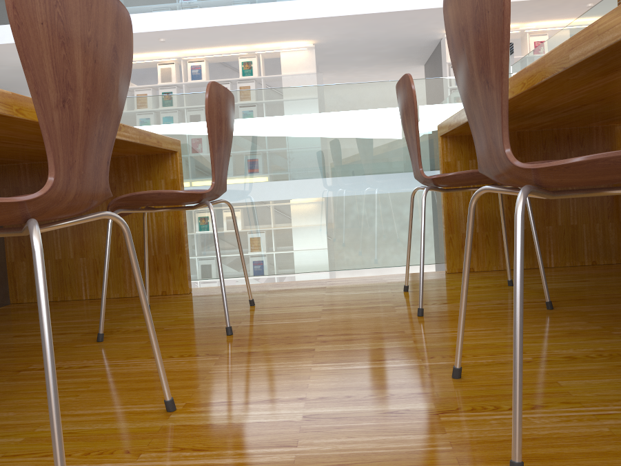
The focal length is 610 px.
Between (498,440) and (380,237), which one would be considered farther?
(380,237)

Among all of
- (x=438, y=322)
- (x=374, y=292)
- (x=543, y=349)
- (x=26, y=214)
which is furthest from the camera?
(x=374, y=292)

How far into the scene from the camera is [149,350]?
5.08 ft

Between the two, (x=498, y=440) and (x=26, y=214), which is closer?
(x=26, y=214)

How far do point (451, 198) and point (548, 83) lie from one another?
1.29 metres

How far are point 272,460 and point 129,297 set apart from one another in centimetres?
168

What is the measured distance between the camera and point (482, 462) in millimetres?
824

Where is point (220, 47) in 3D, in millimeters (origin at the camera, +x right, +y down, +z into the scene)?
(-1197, -2473, 8118)

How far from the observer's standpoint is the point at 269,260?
8.30 ft

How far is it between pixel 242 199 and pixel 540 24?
22.7 feet

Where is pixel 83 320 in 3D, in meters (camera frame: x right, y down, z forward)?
(-0.74, 0.29, 2.00)

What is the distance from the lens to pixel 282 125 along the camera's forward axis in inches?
98.1

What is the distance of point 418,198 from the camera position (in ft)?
8.29

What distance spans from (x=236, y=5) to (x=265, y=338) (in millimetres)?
6202

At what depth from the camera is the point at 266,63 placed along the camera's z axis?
10418mm

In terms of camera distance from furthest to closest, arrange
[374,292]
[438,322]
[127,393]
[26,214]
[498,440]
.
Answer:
[374,292] → [438,322] → [127,393] → [498,440] → [26,214]

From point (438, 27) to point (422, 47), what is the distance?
1.07 m

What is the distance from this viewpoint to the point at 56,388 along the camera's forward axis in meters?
0.71

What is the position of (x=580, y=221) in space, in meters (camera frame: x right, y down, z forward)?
(1.08, -0.05, 2.45)

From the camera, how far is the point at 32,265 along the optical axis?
242cm

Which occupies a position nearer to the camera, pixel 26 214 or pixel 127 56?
pixel 26 214

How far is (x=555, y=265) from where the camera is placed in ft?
8.09

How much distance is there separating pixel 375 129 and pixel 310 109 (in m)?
0.28
